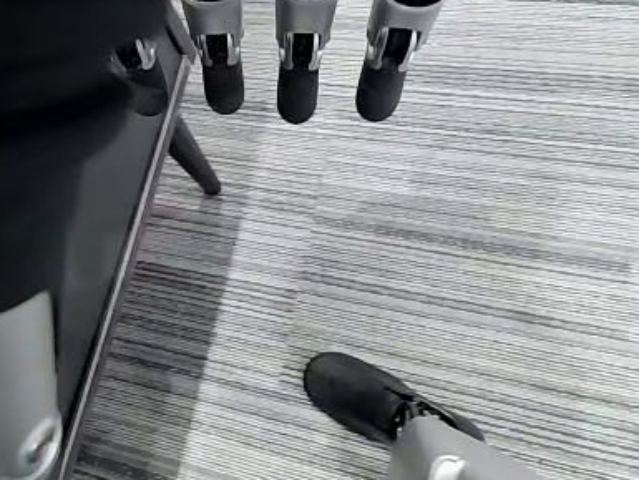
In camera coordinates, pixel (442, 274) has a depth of 586 mm.
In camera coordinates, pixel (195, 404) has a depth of 566 mm.
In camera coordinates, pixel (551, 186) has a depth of 605 mm.
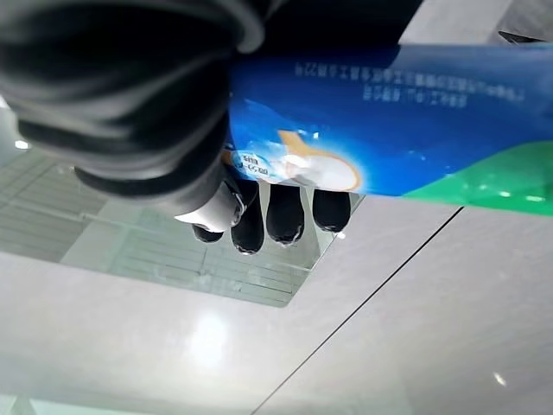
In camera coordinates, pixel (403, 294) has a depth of 698 mm.
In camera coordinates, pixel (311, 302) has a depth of 724 mm.
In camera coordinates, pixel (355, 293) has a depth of 701 mm.
